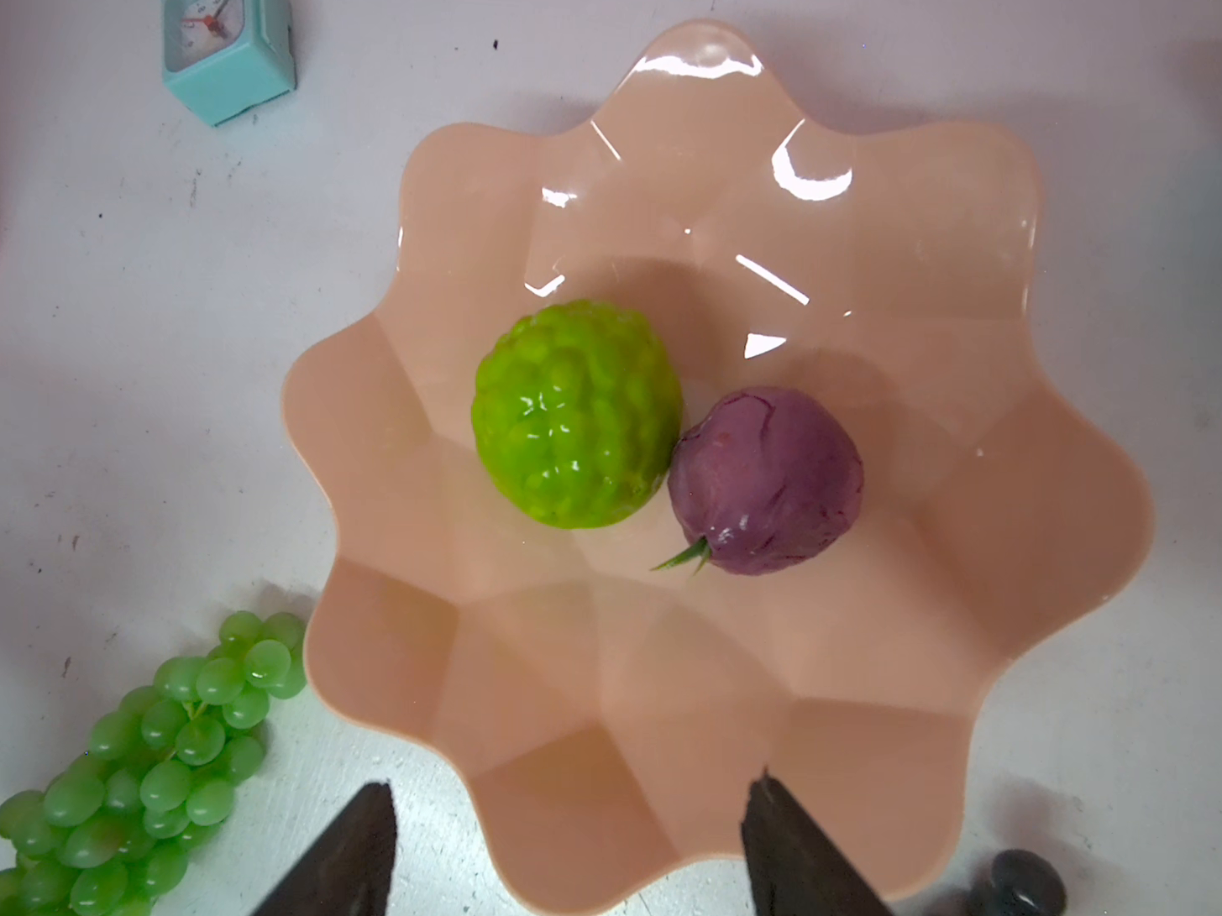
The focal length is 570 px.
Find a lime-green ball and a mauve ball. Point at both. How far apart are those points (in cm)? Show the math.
Lime-green ball: at (577, 389), depth ≈ 17.0 cm
Mauve ball: at (767, 473), depth ≈ 16.1 cm
Gap in the image plane ≈ 5.9 cm
Depth gap = 17.0 - 16.1 = 0.9 cm
Distance = √(gap in the image plane² + depth gap²) = √(5.9² + 0.9²) = 6.0 cm
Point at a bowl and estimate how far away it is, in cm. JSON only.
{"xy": [823, 259], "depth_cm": 19.1}
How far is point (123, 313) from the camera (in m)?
0.328
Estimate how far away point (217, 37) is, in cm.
28.9
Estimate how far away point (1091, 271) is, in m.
0.200
